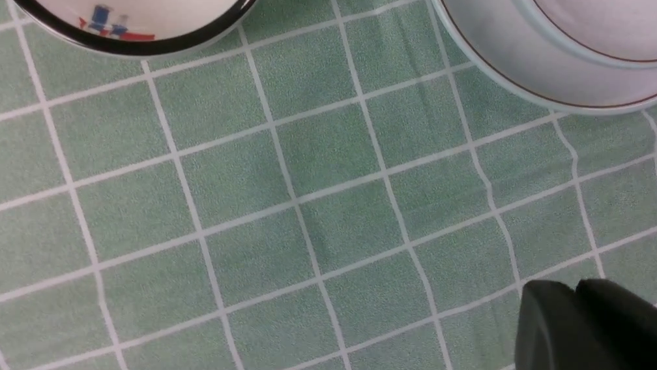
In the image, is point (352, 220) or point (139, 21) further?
point (352, 220)

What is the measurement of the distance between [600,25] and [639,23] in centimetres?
1.8

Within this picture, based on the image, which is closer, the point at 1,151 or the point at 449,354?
the point at 1,151

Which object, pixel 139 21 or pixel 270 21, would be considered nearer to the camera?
pixel 139 21

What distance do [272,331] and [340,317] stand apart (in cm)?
3.4

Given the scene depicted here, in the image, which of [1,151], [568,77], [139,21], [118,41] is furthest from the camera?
[568,77]

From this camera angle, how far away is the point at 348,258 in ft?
0.963

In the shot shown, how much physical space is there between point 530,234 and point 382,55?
122 mm

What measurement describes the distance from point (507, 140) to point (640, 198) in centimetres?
8.3

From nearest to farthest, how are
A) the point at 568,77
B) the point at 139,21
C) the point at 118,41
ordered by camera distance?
the point at 118,41
the point at 139,21
the point at 568,77

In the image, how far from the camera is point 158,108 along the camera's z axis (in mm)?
280

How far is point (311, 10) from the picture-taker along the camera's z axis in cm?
28.9

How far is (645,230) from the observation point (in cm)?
32.0

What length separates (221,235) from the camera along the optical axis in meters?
0.284

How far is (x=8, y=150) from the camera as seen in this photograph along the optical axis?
270mm

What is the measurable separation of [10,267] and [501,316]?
0.238 m

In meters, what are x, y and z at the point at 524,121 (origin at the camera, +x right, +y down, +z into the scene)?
(0.103, -0.033, 0.309)

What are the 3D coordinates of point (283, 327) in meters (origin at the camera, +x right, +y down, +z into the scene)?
(-0.022, 0.069, 0.287)

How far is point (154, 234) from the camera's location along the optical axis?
0.280 meters

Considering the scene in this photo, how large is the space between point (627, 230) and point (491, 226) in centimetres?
7.9

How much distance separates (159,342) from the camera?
0.913 ft

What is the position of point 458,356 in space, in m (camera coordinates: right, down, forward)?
(0.067, 0.088, 0.302)

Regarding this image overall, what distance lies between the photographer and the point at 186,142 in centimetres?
28.2
